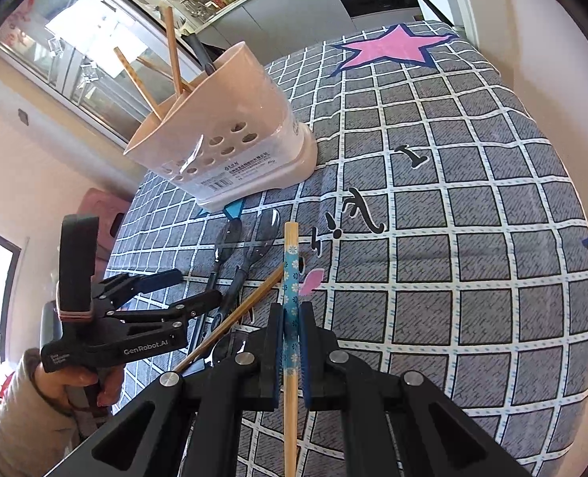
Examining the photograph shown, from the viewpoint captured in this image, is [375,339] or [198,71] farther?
[198,71]

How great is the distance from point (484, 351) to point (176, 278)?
29.0 cm

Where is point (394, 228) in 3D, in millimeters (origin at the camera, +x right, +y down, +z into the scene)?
(71, -7, 162)

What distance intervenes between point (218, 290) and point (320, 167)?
6.06 inches

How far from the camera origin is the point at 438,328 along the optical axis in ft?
0.395

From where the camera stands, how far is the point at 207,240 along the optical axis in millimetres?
267

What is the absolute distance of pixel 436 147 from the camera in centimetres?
16.9

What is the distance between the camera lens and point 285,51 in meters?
1.599

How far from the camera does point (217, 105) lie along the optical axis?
153 mm

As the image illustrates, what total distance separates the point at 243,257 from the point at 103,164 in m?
1.256

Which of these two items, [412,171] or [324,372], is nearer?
[324,372]

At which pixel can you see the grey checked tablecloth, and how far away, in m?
[454, 217], 0.142 m

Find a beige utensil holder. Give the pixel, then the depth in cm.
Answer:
(224, 146), 19.2 cm

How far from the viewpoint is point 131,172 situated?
1.024m

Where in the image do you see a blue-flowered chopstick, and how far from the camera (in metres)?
(291, 265), 0.127 metres

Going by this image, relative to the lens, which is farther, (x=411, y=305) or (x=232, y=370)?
(x=411, y=305)

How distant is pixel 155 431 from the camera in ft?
0.120

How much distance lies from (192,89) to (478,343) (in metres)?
0.311

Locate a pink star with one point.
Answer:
(386, 46)

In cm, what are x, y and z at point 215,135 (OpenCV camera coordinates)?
(-6.3, -8.5, 17.9)

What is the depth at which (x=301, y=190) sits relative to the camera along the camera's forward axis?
0.738 feet
